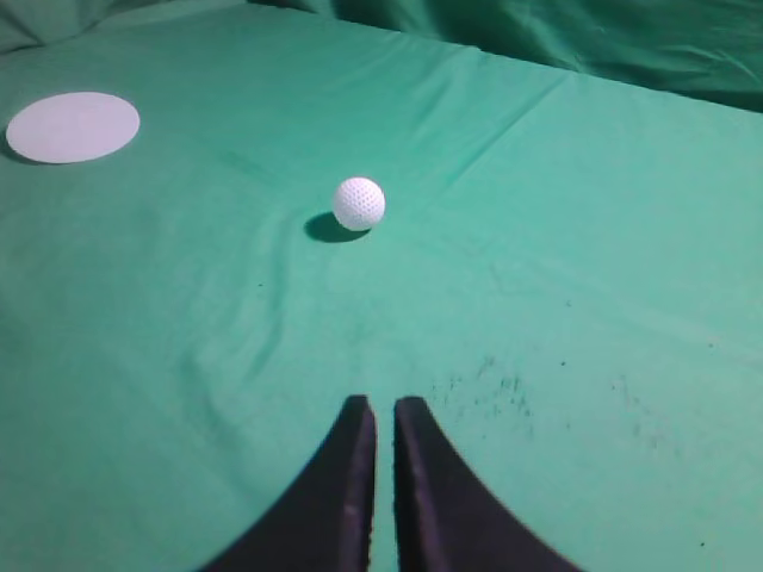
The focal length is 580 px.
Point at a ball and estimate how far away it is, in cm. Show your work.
Position in the image: (359, 201)
Opposite edges: (358, 176), (358, 231)
Size in the image = 231 - 176 = 55 px
Actual size ~ 4.1 cm
Depth = focal length * actual size / size in the image = 580 * 4.1 / 55 = 43.2 cm
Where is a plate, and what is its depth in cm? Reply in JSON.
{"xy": [72, 126], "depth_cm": 56.7}
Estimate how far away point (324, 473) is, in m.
0.085
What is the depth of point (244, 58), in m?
0.715
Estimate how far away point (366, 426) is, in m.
0.100
